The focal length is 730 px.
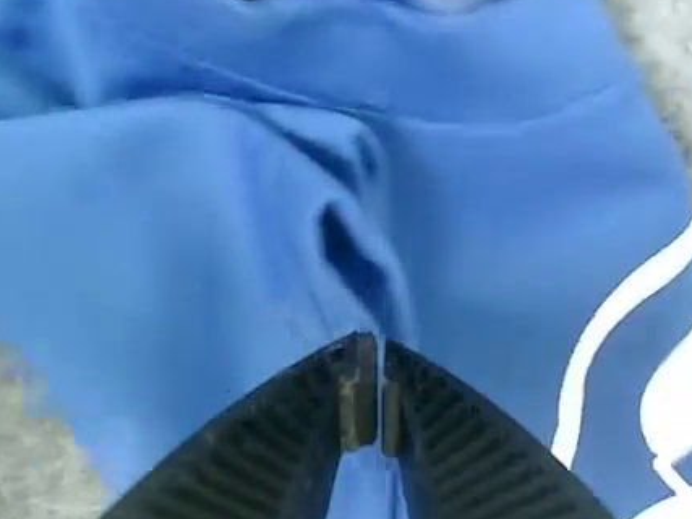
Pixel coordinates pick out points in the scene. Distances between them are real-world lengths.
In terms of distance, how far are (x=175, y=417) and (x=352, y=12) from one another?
86 millimetres

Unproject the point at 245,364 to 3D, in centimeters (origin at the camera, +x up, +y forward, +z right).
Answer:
(-2.0, 14.6, -1.9)

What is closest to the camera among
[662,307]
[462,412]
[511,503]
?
[511,503]

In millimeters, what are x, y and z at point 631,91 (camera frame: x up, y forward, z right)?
(29, 120, 49)

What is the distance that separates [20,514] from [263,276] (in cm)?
8.7

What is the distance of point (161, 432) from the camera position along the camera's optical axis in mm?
153

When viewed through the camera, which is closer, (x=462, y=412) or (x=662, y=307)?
(x=462, y=412)

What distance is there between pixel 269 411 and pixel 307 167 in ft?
0.137

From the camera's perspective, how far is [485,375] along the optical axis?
5.64 inches

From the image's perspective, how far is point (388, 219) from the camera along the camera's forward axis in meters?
0.132

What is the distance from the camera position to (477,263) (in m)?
0.134

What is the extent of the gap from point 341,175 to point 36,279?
5.9cm

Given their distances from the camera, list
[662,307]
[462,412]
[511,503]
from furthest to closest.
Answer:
[662,307], [462,412], [511,503]

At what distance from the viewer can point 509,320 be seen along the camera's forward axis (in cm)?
13.7

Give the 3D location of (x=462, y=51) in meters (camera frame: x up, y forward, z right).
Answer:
(0.034, 0.118, 0.019)

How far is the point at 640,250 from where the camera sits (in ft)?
0.423

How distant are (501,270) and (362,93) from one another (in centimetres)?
4.1

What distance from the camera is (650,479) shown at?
0.486 feet

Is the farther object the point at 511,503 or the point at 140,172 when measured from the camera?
the point at 140,172

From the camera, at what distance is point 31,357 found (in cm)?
15.0

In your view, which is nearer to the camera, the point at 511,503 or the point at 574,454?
the point at 511,503

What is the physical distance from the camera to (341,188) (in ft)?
0.423

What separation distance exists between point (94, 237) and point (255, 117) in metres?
0.037
